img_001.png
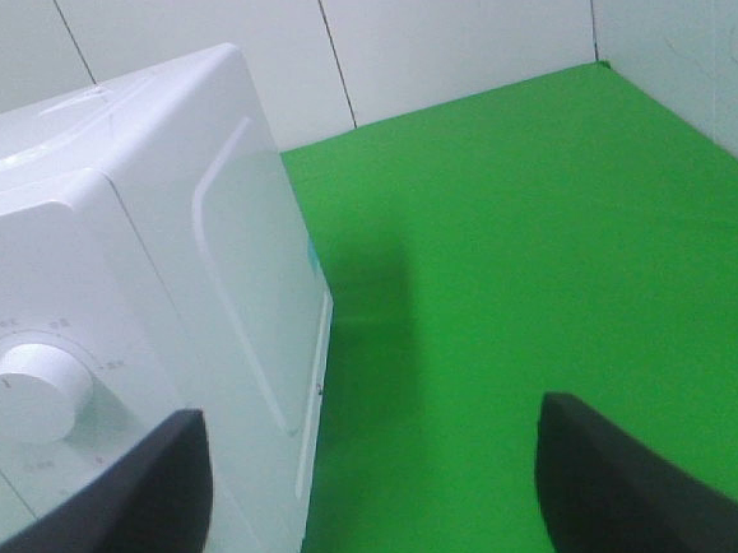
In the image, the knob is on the left.
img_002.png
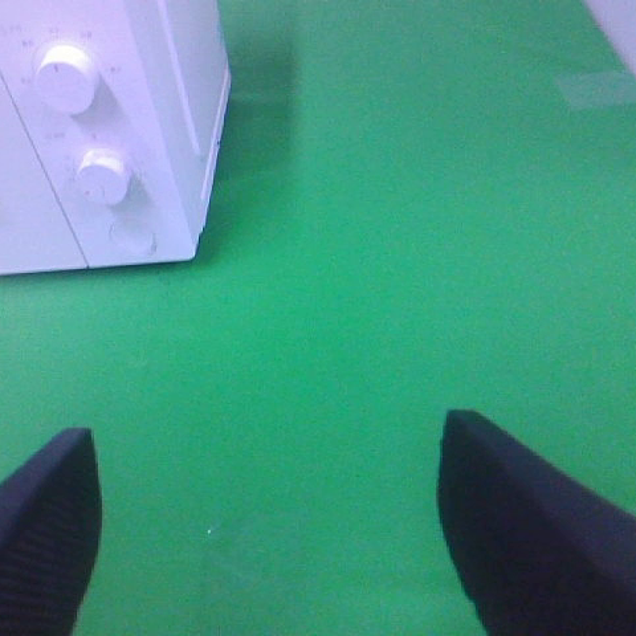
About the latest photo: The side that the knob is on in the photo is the left.
